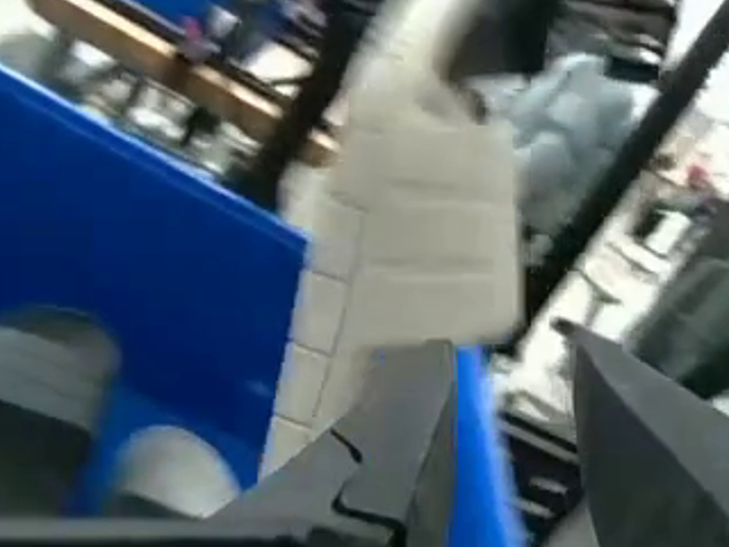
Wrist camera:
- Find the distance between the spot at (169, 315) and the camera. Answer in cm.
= 63.7
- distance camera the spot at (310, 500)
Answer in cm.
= 6.6
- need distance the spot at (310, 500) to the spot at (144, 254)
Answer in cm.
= 58.2
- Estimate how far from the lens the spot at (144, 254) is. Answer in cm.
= 62.1
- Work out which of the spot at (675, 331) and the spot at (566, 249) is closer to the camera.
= spot at (566, 249)
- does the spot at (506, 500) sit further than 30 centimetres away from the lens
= Yep.
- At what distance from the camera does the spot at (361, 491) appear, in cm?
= 6.6
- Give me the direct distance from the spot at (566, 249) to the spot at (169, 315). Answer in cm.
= 45.6
